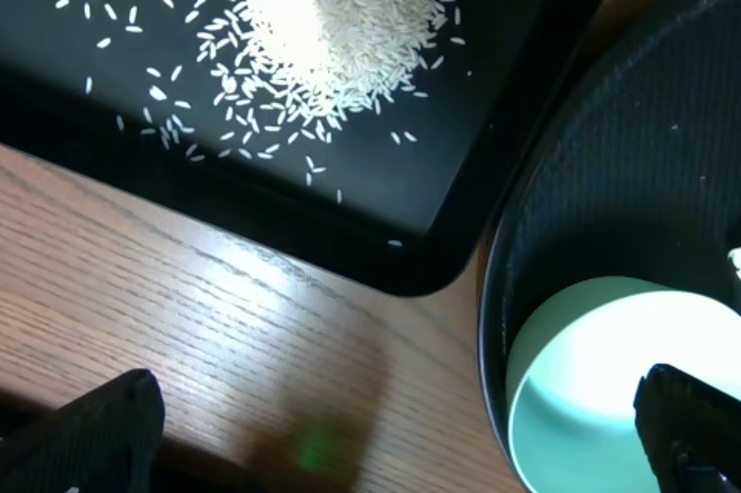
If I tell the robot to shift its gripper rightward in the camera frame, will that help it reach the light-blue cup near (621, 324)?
Yes
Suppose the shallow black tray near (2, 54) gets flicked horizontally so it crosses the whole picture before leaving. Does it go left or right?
Right
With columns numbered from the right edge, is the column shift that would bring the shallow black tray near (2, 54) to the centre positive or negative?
Negative
